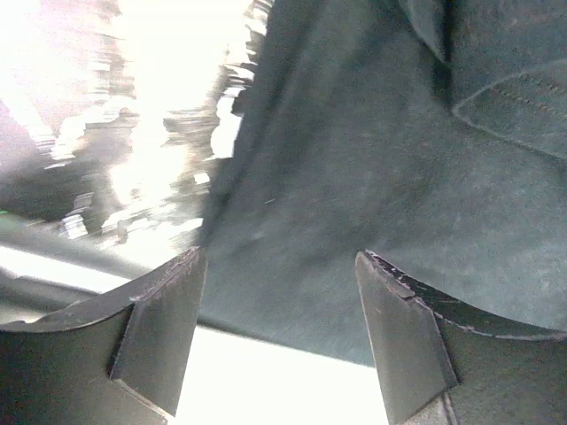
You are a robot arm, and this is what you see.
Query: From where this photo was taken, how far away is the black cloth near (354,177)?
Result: 0.155 metres
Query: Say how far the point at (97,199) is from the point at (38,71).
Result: 0.057 metres
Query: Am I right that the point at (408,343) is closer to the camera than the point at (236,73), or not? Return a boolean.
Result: true
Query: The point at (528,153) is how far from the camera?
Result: 0.150 metres
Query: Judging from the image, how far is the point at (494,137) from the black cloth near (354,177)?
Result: 0.061 metres
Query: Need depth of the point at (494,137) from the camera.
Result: 0.146 metres
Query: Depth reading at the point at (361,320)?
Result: 0.200 metres
